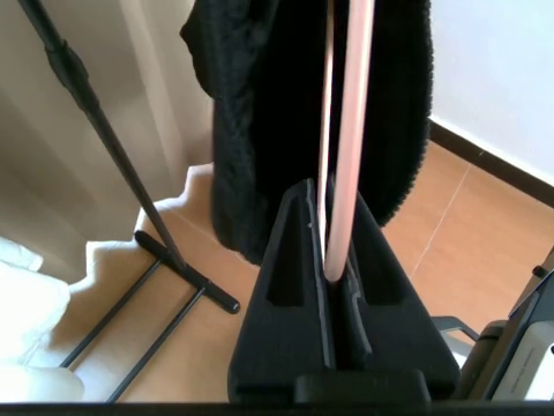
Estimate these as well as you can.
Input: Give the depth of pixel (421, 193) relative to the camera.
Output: Around 137.0 cm.
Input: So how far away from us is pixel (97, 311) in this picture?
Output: 113.6 cm.
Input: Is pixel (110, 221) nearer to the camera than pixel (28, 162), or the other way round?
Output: Pretty sure it's pixel (28, 162).
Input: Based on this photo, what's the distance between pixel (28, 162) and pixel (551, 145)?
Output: Approximately 147.2 cm.
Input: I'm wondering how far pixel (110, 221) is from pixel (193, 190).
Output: I get 31.6 cm.
